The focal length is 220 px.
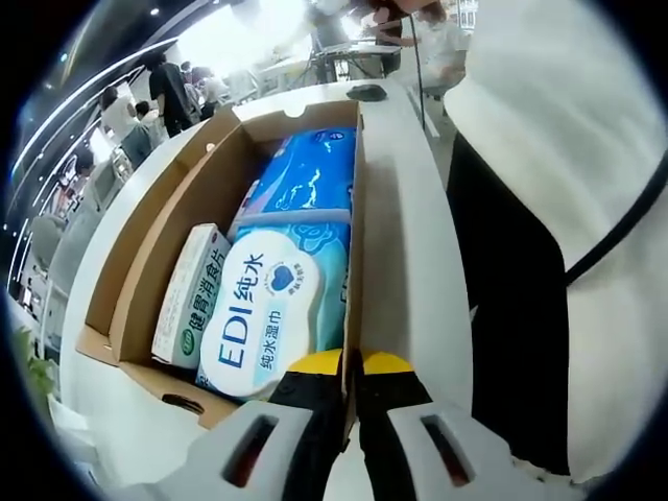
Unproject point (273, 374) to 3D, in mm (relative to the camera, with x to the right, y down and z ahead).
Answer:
(-37, 62, 99)

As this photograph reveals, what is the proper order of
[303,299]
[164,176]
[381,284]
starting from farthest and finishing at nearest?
1. [164,176]
2. [381,284]
3. [303,299]

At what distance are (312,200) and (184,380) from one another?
16.7 centimetres

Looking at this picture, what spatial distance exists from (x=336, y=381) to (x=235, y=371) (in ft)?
0.210

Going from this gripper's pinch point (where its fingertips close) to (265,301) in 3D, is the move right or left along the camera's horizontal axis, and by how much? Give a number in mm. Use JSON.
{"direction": "left", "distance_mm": 44}

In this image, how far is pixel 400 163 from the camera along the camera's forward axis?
272mm

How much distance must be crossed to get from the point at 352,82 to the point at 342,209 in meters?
0.641

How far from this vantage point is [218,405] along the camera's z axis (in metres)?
0.080

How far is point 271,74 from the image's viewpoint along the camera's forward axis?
152.8 cm

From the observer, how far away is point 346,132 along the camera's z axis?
0.212m

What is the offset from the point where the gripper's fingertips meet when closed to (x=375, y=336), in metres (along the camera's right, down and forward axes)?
(0.026, 0.013, 0.040)

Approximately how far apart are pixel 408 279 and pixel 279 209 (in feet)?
0.401

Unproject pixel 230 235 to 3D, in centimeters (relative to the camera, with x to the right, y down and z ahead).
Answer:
(-11.2, -1.9, 19.3)

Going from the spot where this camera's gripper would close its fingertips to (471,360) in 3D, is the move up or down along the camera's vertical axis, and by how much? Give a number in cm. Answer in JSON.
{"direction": "down", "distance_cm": 3.3}

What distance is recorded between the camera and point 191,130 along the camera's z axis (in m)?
0.629

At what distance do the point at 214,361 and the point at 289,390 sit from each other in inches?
2.60

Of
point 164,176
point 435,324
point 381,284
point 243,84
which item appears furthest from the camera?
point 243,84

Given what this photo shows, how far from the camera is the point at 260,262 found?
135 millimetres

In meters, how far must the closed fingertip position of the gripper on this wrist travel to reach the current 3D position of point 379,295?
0.067

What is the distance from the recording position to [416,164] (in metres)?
0.267

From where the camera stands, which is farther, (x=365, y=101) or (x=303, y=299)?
(x=365, y=101)

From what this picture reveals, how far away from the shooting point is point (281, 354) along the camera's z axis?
0.104m

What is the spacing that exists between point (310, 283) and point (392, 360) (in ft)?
0.204

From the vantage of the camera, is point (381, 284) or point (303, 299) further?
point (381, 284)

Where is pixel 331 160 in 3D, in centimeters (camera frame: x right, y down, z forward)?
(-1.3, -8.5, 18.7)

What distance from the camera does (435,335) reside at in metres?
0.156

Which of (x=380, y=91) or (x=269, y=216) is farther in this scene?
(x=380, y=91)
